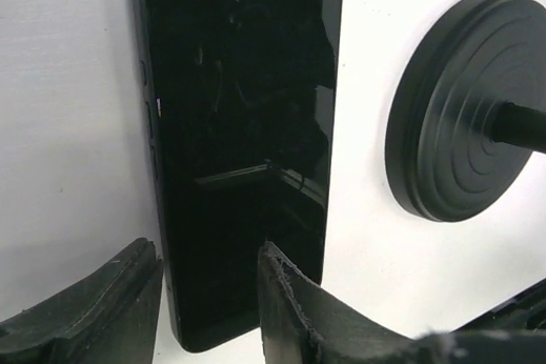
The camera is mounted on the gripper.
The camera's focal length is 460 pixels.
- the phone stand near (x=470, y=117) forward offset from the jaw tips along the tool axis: 77 millimetres.
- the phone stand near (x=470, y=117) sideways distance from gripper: 117 millimetres to the right.
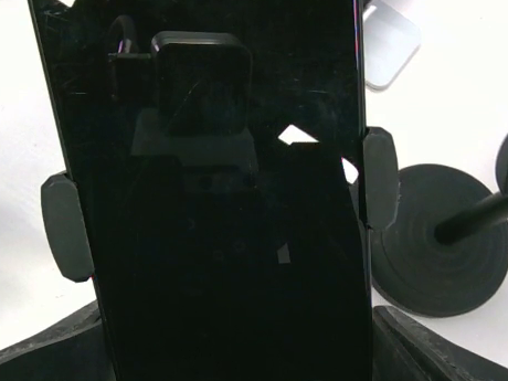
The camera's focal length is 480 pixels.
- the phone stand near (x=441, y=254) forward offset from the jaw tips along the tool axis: 130 millimetres.
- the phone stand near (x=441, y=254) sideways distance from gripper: 132 millimetres to the right.
